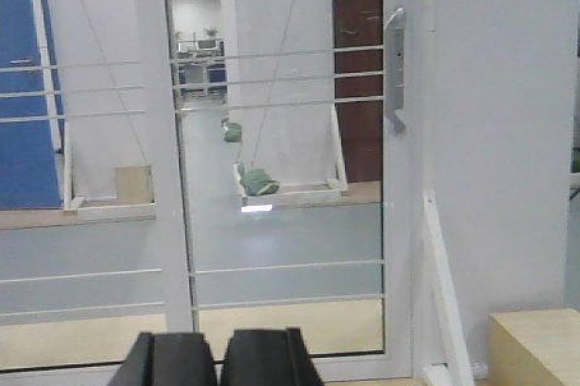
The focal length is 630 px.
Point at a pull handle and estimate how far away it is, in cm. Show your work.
Pixel: (394, 27)
Endpoints: (394, 10), (394, 132)
Span in the image = 132 − 10 = 122 px
True span ≈ 31.2 cm
Depth = focal length × true span ÷ span in the image = 630 × 31.2 ÷ 122 = 161.1 cm
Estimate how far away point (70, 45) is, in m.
1.70
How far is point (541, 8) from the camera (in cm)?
165.7
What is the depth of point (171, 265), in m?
1.79
